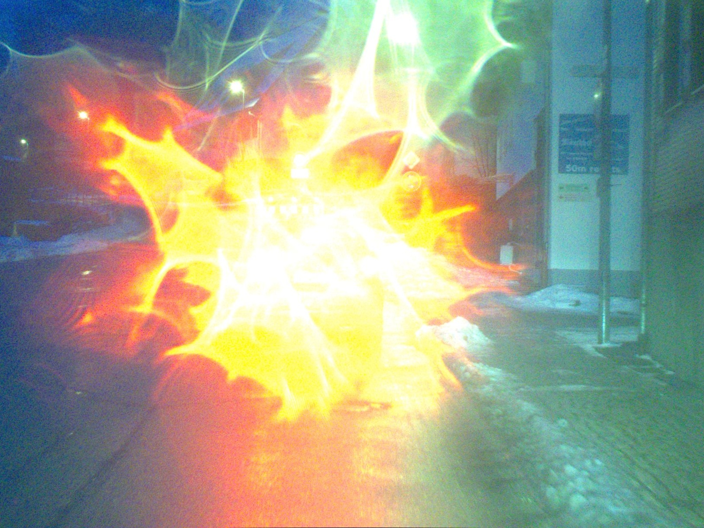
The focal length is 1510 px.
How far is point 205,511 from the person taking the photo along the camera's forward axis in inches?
331

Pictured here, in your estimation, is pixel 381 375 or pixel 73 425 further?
pixel 381 375

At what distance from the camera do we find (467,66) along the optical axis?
170 ft

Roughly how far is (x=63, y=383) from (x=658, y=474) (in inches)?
294

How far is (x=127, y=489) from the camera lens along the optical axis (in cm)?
900

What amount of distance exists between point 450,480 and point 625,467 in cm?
110

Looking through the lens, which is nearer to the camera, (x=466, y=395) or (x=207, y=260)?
(x=466, y=395)

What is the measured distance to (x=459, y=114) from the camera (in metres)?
52.2

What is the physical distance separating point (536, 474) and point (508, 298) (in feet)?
55.0

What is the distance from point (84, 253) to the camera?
140 feet

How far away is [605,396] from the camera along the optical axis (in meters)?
12.7

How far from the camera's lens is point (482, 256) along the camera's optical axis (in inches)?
1449

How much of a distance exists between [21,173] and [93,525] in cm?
7153

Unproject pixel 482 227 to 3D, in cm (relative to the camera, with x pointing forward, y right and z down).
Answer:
(3691, 319, -89)

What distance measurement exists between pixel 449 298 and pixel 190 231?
932 centimetres

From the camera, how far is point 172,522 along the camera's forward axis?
8.10 meters

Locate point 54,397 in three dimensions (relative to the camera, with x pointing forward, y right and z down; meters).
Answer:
(13.20, -2.60, 1.16)

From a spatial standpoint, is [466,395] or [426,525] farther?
[466,395]

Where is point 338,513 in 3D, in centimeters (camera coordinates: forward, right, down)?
(841, -8, 138)

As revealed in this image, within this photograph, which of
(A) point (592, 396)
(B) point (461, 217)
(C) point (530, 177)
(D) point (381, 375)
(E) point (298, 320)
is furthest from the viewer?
(B) point (461, 217)

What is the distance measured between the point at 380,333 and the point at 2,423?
21.2 feet

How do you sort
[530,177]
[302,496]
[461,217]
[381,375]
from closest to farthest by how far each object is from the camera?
[302,496] → [381,375] → [530,177] → [461,217]

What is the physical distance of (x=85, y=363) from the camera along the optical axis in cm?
1637
